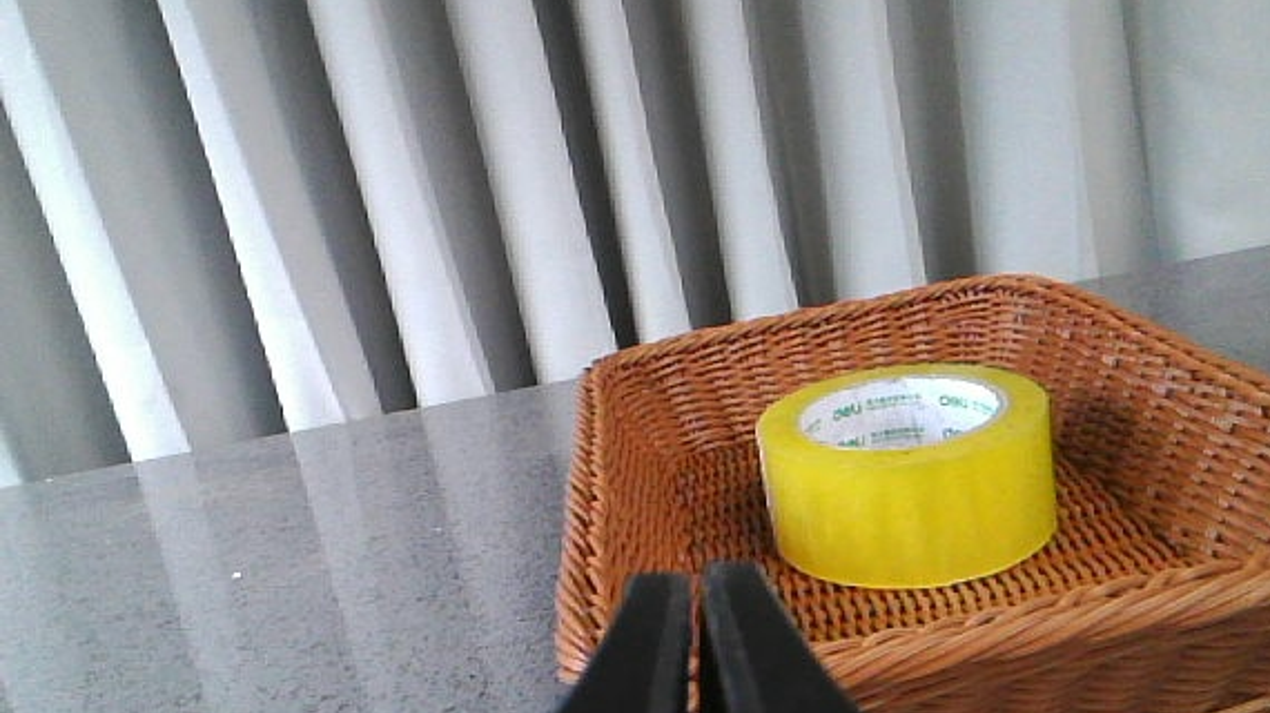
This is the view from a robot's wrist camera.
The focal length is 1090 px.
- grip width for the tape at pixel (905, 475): 108 millimeters.
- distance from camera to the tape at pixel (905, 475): 379 millimeters.
